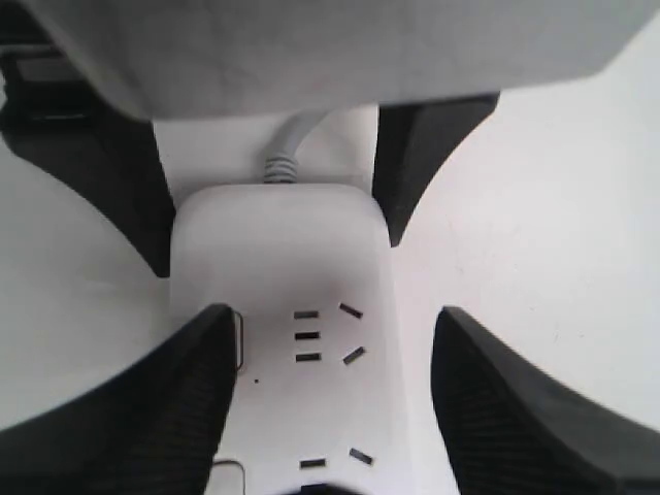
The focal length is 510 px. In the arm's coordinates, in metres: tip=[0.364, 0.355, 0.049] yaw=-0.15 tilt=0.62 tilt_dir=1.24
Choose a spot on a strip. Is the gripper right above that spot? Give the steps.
Strip: pixel (310, 268)
Where the gripper would land: (318, 365)
Offset right in the image ~ -0.003 m
Offset up in the image ~ 0.028 m
Image right, in the arm's axes = (cos(yaw), sin(yaw)) = (cos(-0.15), sin(-0.15)) = (0.989, -0.149)
Image up, in the arm's axes = (-sin(yaw), cos(yaw)) = (0.149, 0.989)
Move = offset right * image right + offset up * image up = -0.003 * (0.989, -0.149) + 0.028 * (0.149, 0.989) = (0.001, 0.028) m
New position = tip + move = (0.364, 0.355) + (0.001, 0.028) = (0.365, 0.383) m
Length of the move = sqrt(0.001**2 + 0.028**2) = 0.028 m
Lined up (within 0.02 m)? 0.028 >= 0.02, so no
